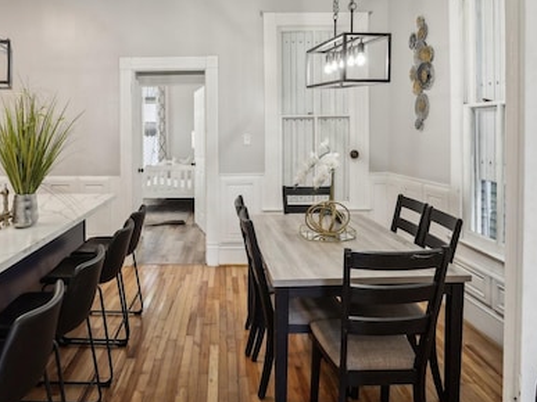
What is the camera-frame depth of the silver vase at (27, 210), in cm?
229.1
